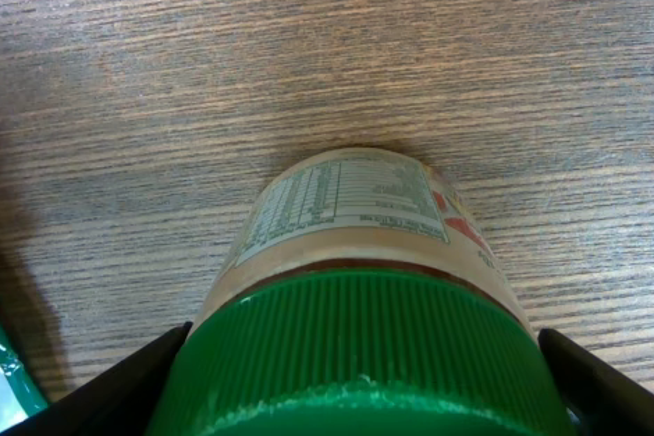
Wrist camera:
1. I want to touch the nutrition label seen at (343, 206). How should I move, in my own frame?
A) 0.4 cm to the left, 3.1 cm down, 0.5 cm forward B) 0.4 cm to the left, 3.1 cm up, 0.5 cm forward
B
2. how far to the ribbed green lid seen at (363, 353) from the fingertips
A) 2.1 cm B) 4.2 cm C) 1.0 cm
B
